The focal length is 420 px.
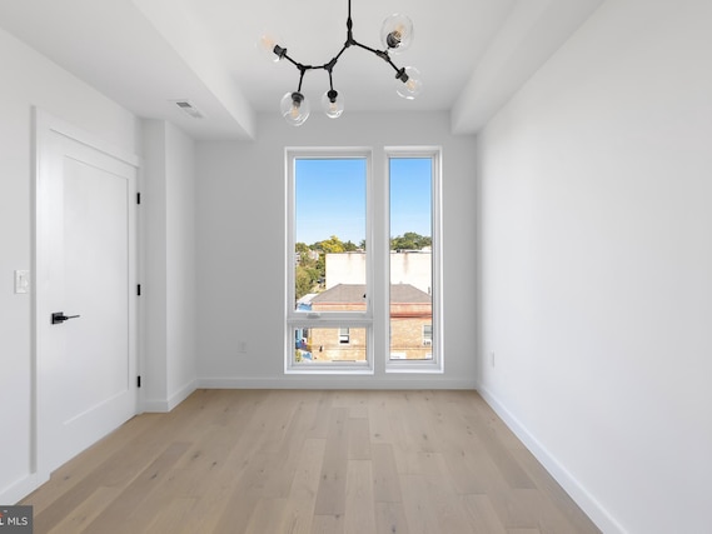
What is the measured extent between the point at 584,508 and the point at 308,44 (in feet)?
10.4

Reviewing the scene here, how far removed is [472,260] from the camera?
13.4 ft

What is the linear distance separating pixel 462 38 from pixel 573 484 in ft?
9.07

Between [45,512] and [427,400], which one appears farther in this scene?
[427,400]

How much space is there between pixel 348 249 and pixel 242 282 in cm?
112

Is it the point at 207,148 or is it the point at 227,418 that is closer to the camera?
the point at 227,418

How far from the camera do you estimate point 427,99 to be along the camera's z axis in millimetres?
3795

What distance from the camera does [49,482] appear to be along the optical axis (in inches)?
92.4

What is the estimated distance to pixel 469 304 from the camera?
13.4ft

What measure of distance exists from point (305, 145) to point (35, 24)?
235 centimetres

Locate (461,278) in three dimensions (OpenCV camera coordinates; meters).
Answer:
(1.02, 0.11, 4.09)

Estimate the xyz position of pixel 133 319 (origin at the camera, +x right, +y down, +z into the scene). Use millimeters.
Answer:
(-1819, 429, 3357)

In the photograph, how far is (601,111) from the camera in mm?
2005

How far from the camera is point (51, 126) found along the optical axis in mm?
2422

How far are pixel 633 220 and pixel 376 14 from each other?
183cm

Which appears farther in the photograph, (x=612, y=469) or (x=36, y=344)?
(x=36, y=344)

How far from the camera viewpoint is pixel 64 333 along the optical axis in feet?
8.39

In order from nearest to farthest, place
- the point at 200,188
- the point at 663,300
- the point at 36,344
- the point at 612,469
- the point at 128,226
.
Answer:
the point at 663,300
the point at 612,469
the point at 36,344
the point at 128,226
the point at 200,188

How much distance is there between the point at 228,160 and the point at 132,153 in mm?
980

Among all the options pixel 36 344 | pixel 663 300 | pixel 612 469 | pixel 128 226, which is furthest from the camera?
pixel 128 226

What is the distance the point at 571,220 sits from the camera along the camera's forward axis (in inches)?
89.7

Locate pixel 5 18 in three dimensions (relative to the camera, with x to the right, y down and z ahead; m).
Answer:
(-1.70, -1.21, 1.99)

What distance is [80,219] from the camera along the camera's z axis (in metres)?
2.75
